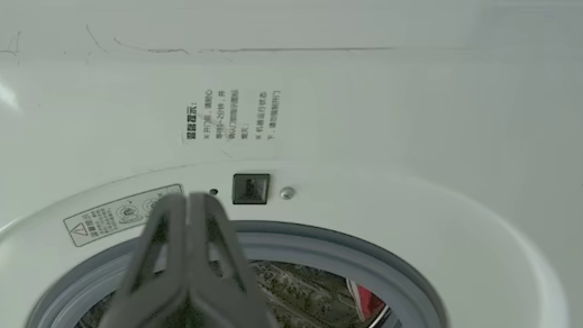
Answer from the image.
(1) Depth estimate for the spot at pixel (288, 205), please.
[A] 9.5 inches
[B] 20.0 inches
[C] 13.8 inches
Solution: [C] 13.8 inches
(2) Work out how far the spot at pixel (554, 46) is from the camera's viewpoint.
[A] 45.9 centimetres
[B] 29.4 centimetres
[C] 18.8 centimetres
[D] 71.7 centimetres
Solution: [B] 29.4 centimetres
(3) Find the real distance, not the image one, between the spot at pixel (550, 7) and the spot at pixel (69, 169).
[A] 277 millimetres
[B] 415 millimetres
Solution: [A] 277 millimetres
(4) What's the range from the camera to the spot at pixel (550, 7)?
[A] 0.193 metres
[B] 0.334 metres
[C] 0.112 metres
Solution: [B] 0.334 metres
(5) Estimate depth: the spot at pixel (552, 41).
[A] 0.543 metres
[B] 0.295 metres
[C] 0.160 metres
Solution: [B] 0.295 metres
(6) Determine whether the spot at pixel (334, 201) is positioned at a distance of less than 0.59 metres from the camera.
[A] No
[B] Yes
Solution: [B] Yes
